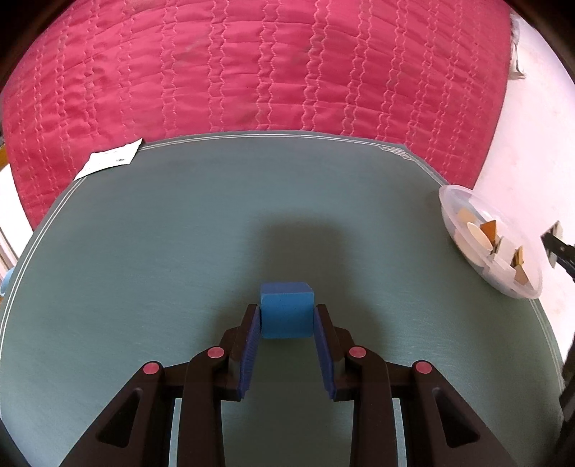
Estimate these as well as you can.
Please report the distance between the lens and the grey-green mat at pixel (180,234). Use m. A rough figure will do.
It's about 0.19 m away.

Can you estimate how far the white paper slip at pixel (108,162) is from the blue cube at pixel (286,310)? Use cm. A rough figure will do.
Somewhere around 45 cm.

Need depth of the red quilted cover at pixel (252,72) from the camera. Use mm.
Around 330 mm.

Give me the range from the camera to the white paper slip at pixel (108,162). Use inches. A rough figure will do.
12 in.

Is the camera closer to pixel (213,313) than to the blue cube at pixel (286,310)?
no

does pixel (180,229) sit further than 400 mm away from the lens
no

